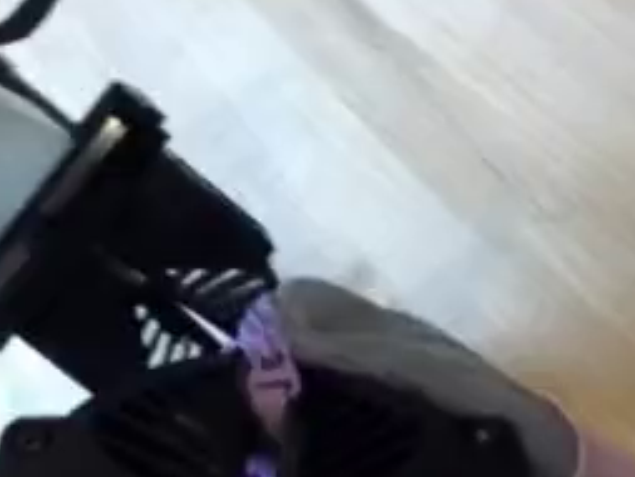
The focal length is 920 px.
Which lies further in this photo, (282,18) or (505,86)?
(282,18)

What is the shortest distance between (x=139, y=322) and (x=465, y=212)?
0.189 m

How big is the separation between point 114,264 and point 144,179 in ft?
0.101

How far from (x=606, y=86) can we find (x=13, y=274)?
0.290 m

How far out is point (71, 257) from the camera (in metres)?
0.299

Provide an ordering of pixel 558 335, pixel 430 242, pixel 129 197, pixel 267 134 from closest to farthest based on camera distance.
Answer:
pixel 129 197 < pixel 558 335 < pixel 430 242 < pixel 267 134

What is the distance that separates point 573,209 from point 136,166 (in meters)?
0.213

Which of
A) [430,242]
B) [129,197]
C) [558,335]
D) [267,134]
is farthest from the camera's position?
[267,134]

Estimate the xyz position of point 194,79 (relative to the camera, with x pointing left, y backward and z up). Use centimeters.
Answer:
(7.2, -53.8, 9.2)

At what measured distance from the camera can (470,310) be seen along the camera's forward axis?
16.59 inches

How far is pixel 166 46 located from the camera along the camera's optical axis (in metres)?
0.557

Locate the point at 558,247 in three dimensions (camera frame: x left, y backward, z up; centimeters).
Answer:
(-10.7, -42.0, -0.5)

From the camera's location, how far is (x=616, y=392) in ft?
1.264

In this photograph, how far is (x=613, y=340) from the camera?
39.5cm

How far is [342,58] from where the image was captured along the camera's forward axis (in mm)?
506

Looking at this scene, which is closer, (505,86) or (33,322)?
(33,322)

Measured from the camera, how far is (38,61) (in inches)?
23.31

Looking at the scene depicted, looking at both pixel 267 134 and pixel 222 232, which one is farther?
pixel 267 134

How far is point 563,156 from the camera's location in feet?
1.435

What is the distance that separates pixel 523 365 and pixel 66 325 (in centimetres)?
20.1

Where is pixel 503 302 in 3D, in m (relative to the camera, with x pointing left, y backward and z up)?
(-0.083, -0.418, -0.029)

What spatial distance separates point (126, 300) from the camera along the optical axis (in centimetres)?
31.0

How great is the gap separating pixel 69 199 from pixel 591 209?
0.240 metres
